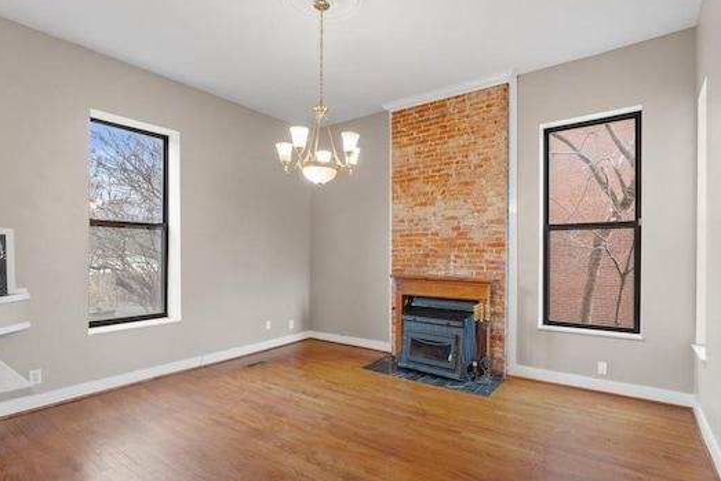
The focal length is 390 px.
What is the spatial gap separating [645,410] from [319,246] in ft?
14.2

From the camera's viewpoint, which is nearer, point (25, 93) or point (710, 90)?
point (710, 90)

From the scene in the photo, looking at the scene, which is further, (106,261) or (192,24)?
(106,261)

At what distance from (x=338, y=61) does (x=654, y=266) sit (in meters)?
3.48

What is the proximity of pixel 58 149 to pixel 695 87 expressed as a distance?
17.9 feet

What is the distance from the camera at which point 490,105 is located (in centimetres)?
431

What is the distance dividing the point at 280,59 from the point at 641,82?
334 cm

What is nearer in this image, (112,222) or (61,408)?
(61,408)

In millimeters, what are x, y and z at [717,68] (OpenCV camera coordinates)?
(2229, -1069, 2444)

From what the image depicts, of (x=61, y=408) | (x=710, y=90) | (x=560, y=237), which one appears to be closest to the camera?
(x=710, y=90)

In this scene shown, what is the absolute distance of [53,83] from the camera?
11.6 ft

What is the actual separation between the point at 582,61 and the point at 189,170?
4.23m

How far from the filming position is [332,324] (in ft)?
18.8

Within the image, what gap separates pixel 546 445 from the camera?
262cm

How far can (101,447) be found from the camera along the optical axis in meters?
2.65

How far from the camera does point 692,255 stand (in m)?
3.22

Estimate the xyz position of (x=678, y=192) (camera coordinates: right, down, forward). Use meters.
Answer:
(2.71, -0.40, 3.30)

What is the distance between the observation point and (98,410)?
330 cm

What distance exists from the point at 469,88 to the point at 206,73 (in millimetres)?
2830

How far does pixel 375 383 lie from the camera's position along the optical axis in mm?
3931

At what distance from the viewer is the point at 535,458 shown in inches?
96.8

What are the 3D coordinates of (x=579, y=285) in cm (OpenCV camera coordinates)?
(218, 46, 383)

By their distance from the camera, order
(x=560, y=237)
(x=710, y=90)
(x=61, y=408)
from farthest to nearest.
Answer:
(x=560, y=237)
(x=61, y=408)
(x=710, y=90)
